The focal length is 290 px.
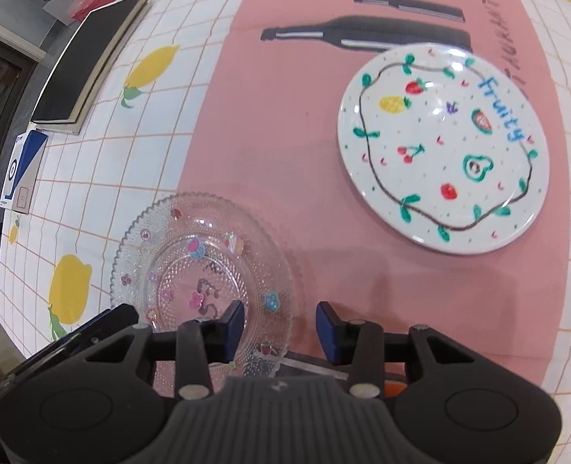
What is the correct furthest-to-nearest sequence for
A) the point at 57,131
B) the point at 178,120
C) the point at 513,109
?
the point at 57,131, the point at 178,120, the point at 513,109

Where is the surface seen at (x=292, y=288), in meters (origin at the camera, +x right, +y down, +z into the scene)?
(0.004, 0.035, 0.179)

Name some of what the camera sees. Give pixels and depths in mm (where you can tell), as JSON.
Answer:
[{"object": "clear glass plate", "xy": [203, 276]}, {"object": "pink placemat", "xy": [284, 141], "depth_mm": 195}]

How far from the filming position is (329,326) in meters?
0.104

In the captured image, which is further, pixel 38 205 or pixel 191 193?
pixel 38 205

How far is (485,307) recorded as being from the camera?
144 millimetres

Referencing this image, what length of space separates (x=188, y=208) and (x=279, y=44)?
15.6 centimetres

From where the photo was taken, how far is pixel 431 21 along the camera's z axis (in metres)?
0.175

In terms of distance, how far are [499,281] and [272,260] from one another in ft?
0.489

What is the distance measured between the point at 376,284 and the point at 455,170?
88 mm

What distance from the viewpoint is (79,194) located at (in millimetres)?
255

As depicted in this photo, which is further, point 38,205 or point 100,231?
point 38,205

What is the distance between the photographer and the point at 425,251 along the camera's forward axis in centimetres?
16.0

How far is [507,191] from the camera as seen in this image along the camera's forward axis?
14.4 cm

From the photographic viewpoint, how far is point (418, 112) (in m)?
0.166

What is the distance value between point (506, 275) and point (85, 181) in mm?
378

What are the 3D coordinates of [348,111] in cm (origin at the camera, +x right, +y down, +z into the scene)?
(4.0, -7.7, 17.2)

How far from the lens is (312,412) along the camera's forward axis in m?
0.049
